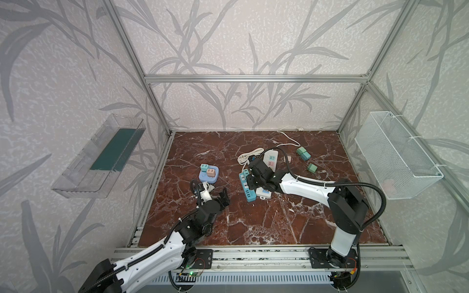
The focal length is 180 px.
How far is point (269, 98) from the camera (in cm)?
110.5
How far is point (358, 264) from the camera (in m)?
0.735
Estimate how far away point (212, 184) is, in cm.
97.2
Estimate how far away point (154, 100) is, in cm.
105.9
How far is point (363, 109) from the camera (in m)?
1.054
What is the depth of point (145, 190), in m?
1.017
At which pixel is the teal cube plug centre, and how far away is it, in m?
(204, 167), 0.972 m
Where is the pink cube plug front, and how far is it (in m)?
(211, 172), 0.951 m
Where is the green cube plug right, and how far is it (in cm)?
(312, 168), 103.4 cm
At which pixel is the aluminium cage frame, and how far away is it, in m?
(147, 79), 0.964 m
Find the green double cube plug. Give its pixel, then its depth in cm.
(303, 154), 109.0 cm
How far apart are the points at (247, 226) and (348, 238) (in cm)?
43.6
